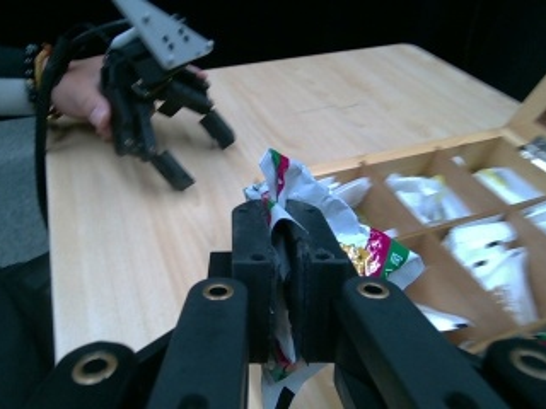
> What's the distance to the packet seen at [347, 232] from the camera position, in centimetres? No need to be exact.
Roughly 13 centimetres from the viewpoint.
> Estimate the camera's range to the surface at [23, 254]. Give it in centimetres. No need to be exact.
Its depth is about 104 centimetres.
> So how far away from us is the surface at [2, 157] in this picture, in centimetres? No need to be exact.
About 134 centimetres.
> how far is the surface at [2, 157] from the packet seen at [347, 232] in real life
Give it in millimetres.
It's about 1617 millimetres.
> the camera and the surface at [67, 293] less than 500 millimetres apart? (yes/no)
Yes.
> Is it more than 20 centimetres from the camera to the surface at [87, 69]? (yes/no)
Yes.
